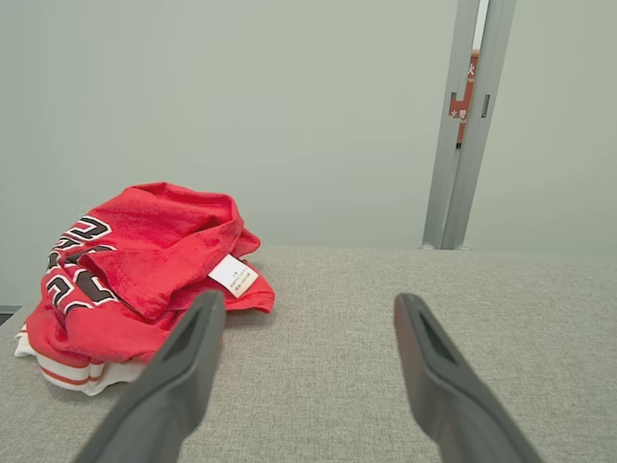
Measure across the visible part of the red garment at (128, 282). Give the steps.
Physical size ~ 17.7 cm
Opposite edges: (25, 331), (244, 228)
Size in pixels = sqrt((244 - 25)**2 + (331 - 228)**2) = 242 px
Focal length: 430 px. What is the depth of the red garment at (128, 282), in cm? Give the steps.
Distance from the camera = focal length * physical size / size in pixels = 430 * 17.7 / 242 = 31.5 cm
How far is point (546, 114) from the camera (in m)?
0.67
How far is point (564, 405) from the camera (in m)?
0.26
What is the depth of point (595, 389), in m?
0.27
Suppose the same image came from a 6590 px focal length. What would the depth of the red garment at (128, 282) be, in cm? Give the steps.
Distance from the camera = focal length * physical size / size in pixels = 6590 * 17.7 / 242 = 482.0 cm
